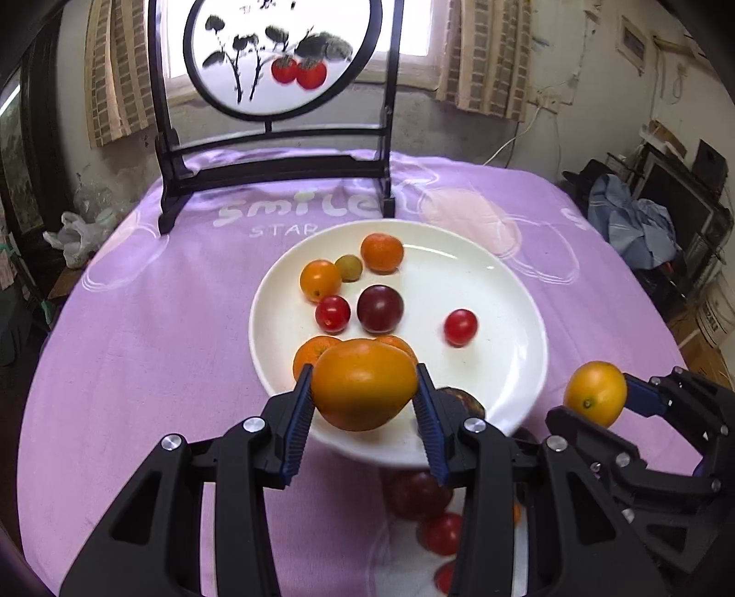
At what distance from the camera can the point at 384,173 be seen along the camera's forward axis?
369mm

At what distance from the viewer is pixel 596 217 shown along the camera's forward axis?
75.9 centimetres

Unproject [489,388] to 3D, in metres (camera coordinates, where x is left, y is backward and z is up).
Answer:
(-0.104, -0.208, -0.070)

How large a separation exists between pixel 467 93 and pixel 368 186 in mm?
547

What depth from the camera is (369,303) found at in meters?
0.22

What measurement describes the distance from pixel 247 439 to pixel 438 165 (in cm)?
54.5

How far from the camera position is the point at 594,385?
0.09m

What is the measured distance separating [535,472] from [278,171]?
0.45 metres

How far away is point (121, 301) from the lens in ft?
0.78

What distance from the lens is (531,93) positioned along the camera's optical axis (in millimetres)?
736

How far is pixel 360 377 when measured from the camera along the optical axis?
0.10 metres

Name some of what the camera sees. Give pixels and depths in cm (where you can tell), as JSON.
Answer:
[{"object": "dark fruit", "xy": [464, 398]}, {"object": "tomatoes", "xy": [440, 532], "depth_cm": 12.3}, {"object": "held orange fruit", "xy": [364, 383], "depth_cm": 9.6}]

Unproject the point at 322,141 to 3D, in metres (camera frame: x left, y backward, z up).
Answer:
(0.149, -0.903, 0.588)

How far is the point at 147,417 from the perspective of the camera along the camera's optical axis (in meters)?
0.17

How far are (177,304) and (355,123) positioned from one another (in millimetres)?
903

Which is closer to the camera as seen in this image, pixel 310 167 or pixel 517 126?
pixel 310 167

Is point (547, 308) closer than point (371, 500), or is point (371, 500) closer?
point (371, 500)

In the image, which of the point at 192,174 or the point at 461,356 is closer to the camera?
the point at 461,356
